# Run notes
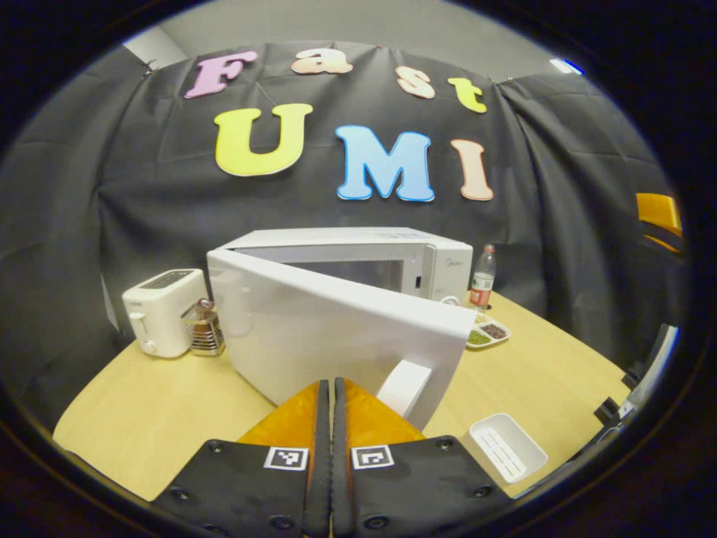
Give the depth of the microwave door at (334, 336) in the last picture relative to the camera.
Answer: Approx. 16.9 cm
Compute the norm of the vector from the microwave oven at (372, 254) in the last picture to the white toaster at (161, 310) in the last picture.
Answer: Approx. 43.6 cm
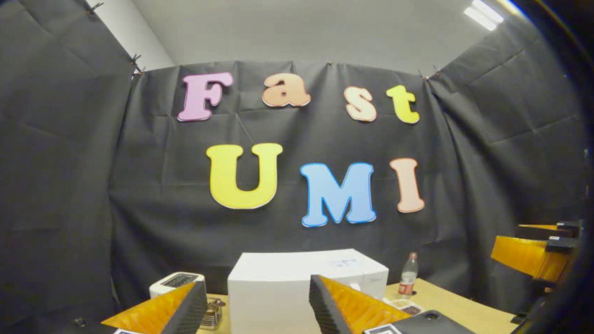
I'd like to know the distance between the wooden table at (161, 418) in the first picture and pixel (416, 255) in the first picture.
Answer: Approx. 54.8 cm
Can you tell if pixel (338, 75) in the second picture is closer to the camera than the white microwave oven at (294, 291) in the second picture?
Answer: No
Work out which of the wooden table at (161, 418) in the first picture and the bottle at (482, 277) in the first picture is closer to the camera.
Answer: The wooden table
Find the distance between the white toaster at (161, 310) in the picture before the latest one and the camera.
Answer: Approx. 35.7 cm
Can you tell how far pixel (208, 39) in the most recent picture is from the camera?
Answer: Approx. 215.2 cm
